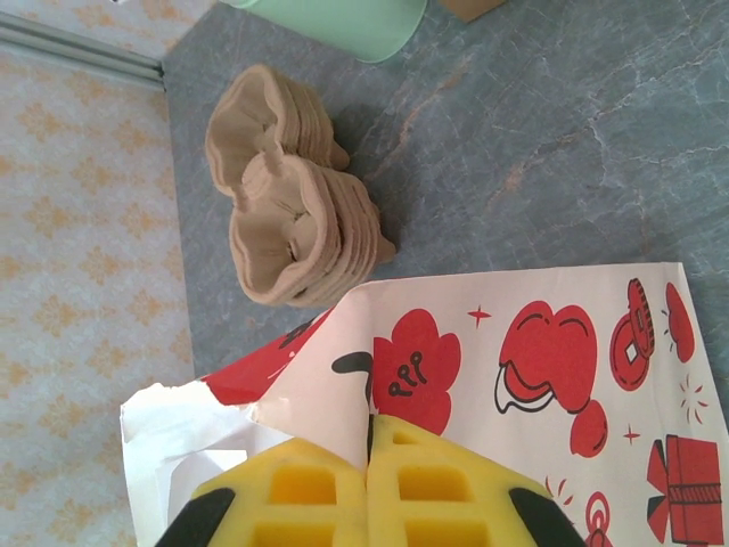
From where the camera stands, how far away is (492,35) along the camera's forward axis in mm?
333

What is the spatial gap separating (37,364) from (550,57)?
0.713m

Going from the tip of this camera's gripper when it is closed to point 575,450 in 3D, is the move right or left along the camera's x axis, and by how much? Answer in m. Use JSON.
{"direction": "right", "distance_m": 0.073}

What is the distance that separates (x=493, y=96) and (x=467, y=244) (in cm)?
11.4

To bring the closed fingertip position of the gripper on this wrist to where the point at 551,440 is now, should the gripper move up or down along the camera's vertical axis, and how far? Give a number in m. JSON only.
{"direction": "down", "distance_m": 0.022}

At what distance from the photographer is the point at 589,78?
28.9cm

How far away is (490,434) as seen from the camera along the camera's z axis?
0.128 m

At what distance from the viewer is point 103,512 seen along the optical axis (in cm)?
64.2

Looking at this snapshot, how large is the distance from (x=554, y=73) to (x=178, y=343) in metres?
0.688

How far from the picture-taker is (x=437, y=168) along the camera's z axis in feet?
1.217

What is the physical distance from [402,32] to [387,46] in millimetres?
17

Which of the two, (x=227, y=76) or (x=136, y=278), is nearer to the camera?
(x=227, y=76)

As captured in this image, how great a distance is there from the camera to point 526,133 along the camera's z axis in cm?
31.9

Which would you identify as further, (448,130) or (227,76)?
(227,76)

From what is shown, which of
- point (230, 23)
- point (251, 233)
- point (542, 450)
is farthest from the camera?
point (230, 23)

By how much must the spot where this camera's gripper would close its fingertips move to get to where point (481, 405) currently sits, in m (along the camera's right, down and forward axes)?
(0.032, 0.004, 0.034)

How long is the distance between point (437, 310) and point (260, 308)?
460 millimetres

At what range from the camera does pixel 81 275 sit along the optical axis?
66.0cm

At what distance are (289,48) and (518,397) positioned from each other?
18.72 inches

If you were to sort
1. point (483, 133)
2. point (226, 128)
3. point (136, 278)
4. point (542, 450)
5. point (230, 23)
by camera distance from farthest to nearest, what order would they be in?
1. point (136, 278)
2. point (230, 23)
3. point (226, 128)
4. point (483, 133)
5. point (542, 450)

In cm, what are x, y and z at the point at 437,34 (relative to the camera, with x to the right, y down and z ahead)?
(5.7, -19.3, 36.4)

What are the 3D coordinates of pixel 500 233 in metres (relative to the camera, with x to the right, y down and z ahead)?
(0.099, -0.028, 0.336)

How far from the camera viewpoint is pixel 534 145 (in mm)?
315

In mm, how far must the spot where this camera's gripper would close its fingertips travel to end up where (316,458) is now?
24

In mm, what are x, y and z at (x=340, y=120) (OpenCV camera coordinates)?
(-29, -150, 445)

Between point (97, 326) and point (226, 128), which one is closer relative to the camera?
point (226, 128)

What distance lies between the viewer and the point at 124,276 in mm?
704
